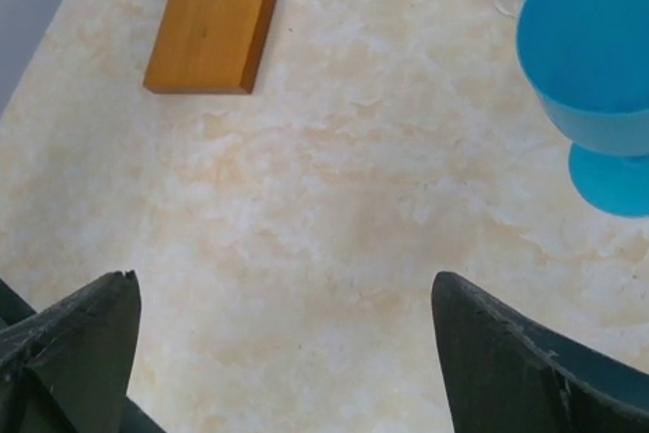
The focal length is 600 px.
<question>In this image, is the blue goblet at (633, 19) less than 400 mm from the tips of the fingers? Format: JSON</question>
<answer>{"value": true}</answer>
